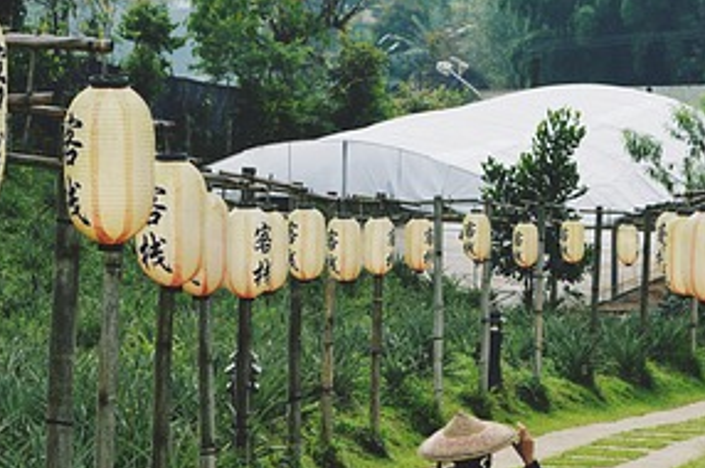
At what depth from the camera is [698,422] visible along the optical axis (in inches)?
1283

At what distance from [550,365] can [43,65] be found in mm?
12706

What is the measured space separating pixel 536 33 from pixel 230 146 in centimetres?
3094

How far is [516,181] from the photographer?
130 feet

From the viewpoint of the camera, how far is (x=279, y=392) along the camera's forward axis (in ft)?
80.2

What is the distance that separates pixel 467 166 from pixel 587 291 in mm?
4039

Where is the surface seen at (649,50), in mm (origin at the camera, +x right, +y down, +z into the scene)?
(10316, -6380, 77150)

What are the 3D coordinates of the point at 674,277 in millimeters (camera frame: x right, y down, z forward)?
(3585, 479, 24679)

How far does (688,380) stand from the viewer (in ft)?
123

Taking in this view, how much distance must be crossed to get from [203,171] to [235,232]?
1849 mm

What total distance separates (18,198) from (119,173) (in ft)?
82.4

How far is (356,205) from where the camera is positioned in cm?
2870

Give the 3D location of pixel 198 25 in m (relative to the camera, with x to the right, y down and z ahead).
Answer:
(-3.63, -4.91, 52.84)

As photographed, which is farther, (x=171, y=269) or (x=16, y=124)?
(x=16, y=124)

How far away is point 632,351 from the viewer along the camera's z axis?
36160 millimetres

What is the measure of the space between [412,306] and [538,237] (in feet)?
7.50

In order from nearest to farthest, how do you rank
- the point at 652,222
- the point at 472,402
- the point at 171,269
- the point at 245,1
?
the point at 171,269 → the point at 472,402 → the point at 652,222 → the point at 245,1

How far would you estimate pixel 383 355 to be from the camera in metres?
27.6

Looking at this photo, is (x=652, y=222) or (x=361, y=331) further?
(x=652, y=222)

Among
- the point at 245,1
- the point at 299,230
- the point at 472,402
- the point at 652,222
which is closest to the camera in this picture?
the point at 299,230

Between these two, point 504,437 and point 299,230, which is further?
point 299,230

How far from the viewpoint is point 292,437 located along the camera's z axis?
73.9 ft

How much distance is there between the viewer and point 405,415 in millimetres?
28625
